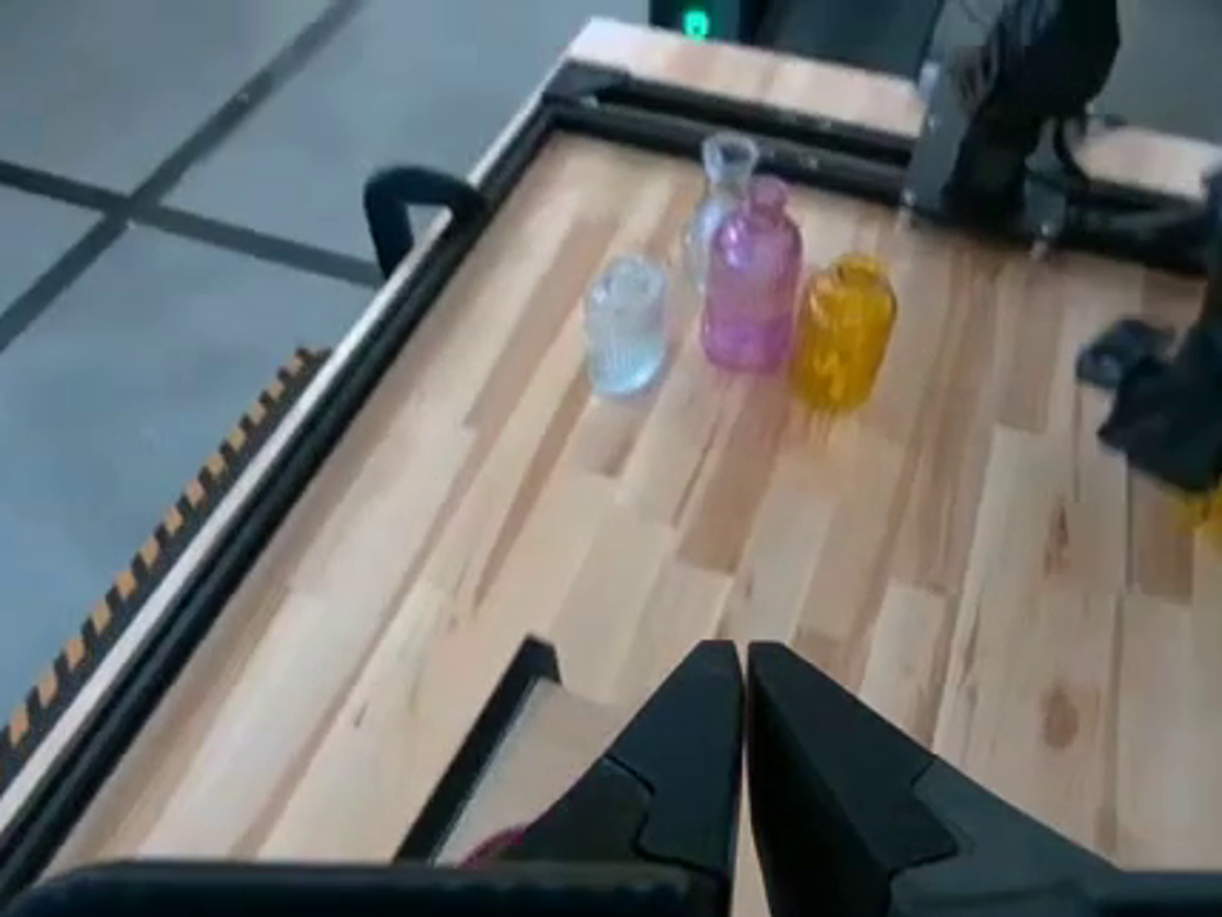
Q: The location of the yellow vase at (846, 309): how do I move the pink vase at (752, 284) there, using the camera's left/right, up/down and forward/back?
A: right by 5.7 centimetres, down by 2.1 centimetres, back by 1.8 centimetres
Q: Is the yellow vase at (846, 309) too wide to be grasped by fingers that can open only to 3 centimetres?
A: yes
Q: Is the pink vase at (752, 284) less broad than 10 centimetres?
A: yes
